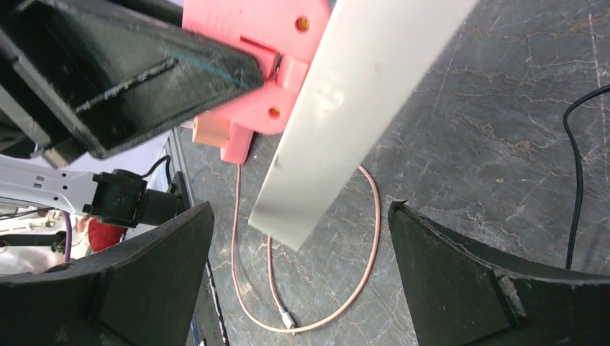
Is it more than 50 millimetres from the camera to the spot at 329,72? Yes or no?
Yes
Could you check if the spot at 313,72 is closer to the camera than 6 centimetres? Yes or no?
No
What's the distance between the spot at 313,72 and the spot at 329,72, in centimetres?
0.5 centimetres or so.
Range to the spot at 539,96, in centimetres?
Looks like 17.2 centimetres.
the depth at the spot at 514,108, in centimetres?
Its depth is about 18.0 centimetres.
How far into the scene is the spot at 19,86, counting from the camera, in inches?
I'd estimate 5.0 inches.
